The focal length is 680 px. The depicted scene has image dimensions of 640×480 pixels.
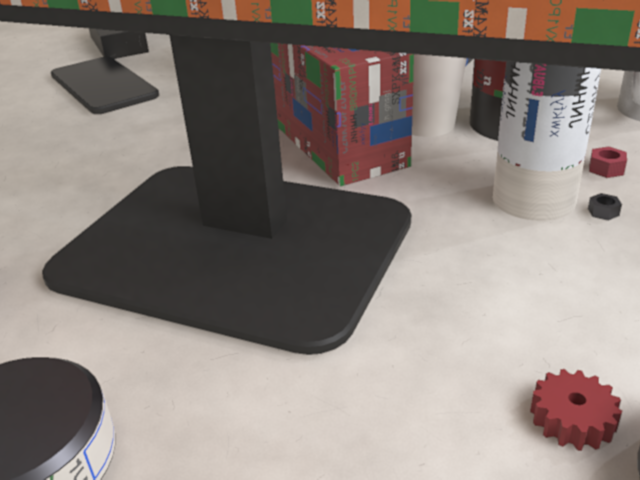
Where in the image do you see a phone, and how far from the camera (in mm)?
(104, 85), 738 mm

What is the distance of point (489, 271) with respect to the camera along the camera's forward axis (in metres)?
0.44

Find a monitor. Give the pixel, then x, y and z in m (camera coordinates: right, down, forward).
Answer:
(231, 124), at (-0.056, -0.073, 0.428)

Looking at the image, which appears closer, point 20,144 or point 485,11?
point 485,11

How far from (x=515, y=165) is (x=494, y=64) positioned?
130 mm

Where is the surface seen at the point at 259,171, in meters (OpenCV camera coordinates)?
(-0.039, -0.044, 0.440)

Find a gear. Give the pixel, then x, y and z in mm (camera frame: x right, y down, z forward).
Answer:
(576, 409), at (122, 81, 325)

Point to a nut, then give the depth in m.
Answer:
[604,206], 0.478 m

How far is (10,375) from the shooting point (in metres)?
0.33

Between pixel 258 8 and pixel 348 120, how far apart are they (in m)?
0.16

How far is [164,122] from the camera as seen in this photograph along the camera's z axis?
2.189ft

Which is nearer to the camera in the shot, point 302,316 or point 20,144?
point 302,316

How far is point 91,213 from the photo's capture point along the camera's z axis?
528 millimetres

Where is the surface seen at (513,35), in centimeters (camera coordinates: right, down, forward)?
(9.2, -9.7, 32.3)

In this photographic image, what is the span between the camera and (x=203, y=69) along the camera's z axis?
1.357 feet

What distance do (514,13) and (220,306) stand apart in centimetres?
22.9

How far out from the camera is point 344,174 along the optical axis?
537mm

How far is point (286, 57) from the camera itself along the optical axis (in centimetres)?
56.9

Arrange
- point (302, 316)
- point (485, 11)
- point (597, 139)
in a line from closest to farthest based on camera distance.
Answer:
point (485, 11) → point (302, 316) → point (597, 139)

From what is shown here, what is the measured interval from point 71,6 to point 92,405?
9.63 inches

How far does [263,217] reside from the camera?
46.0cm
